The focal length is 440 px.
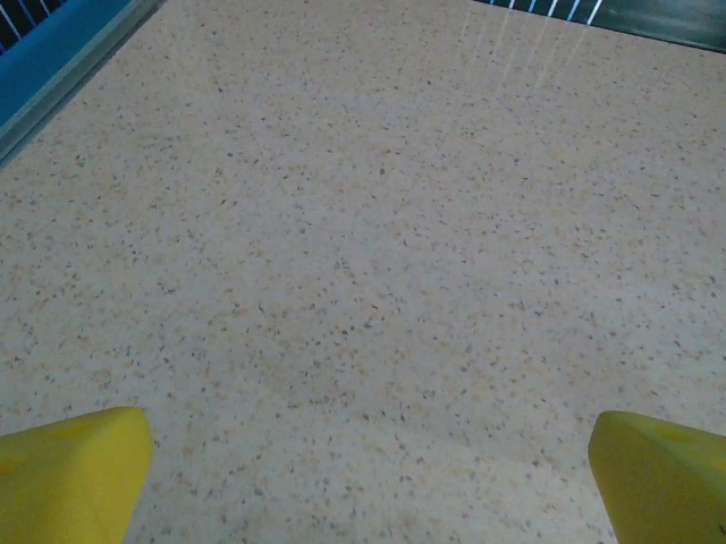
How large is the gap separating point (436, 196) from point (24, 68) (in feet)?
1.062

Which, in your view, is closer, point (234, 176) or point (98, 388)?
point (98, 388)

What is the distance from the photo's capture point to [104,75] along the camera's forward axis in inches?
12.58

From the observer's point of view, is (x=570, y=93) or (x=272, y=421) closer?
(x=272, y=421)

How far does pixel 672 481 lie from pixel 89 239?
27.3 centimetres

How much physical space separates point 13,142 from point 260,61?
0.177 metres

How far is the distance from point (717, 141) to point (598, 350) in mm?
226

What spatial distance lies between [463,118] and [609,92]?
5.31 inches

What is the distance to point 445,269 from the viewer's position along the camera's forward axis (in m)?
0.252

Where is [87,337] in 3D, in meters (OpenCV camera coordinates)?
(-0.136, 0.032, 0.216)

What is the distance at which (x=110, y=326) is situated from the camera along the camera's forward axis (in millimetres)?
219

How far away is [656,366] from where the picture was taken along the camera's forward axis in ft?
0.756

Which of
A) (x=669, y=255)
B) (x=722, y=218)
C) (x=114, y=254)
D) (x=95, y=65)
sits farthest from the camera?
(x=95, y=65)

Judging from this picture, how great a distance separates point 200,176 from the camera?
0.275 metres

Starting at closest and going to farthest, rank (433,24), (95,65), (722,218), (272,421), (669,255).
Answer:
(272,421)
(669,255)
(722,218)
(95,65)
(433,24)

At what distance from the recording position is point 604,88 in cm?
35.7

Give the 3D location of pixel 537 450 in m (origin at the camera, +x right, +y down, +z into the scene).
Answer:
(0.081, 0.083, 0.204)

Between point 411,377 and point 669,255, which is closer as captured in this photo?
point 411,377

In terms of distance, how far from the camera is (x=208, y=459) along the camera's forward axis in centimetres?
19.1

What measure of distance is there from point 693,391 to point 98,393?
0.293 meters

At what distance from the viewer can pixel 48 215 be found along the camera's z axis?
0.824 feet

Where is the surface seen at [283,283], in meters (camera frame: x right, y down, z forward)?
(-0.043, 0.007, 0.240)

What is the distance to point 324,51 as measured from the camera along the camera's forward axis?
354mm
